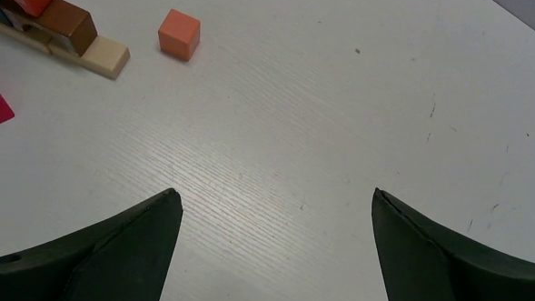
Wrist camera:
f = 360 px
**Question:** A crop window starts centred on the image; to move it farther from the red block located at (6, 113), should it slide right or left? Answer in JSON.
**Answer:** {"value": "right"}

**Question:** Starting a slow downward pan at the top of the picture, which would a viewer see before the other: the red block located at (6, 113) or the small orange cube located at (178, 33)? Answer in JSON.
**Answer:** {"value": "the small orange cube"}

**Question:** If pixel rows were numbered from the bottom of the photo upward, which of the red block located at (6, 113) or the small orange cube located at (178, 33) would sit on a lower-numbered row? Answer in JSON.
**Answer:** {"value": "the red block"}

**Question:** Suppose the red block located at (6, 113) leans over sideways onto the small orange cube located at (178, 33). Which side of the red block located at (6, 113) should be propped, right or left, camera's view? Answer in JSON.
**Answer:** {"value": "right"}

